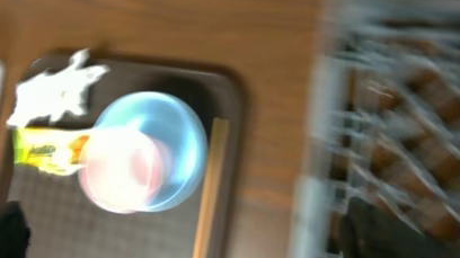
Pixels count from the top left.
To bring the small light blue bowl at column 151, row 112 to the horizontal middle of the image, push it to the right.
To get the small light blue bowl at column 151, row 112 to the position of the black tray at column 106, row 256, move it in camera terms 2.1 inches left, 6.6 inches down and 1.0 inches forward.
